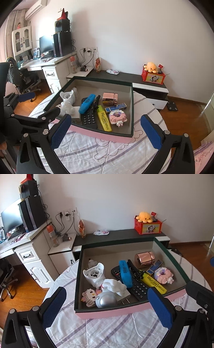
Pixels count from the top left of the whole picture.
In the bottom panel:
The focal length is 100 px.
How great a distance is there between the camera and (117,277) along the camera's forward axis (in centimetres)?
26.6

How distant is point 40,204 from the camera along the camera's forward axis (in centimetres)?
80.9

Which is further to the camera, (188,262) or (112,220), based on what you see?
(112,220)

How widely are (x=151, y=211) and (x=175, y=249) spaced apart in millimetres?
874

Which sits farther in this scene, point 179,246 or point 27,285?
point 179,246

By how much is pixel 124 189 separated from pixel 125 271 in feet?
3.708

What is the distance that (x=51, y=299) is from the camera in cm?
8.0

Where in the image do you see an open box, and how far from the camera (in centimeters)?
(113, 313), 17.8 centimeters

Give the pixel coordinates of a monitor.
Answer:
(13, 218)

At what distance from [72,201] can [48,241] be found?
552 mm

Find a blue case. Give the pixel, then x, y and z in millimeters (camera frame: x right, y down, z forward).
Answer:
[125, 274], at (47, 33, 248)

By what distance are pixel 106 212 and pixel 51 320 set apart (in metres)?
1.243

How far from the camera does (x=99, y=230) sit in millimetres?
1266

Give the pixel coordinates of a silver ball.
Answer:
[106,300]

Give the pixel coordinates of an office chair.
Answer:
(0, 275)

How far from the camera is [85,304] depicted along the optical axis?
208mm

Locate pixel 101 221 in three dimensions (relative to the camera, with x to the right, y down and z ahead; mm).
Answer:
(-74, -509, 1187)

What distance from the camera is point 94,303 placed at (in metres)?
0.205

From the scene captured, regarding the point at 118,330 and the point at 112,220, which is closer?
the point at 118,330

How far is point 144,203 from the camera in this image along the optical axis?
107.0 centimetres

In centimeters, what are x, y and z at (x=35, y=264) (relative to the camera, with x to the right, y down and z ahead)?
(-75.1, 4.2, 83.1)

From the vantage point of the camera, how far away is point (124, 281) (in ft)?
0.762
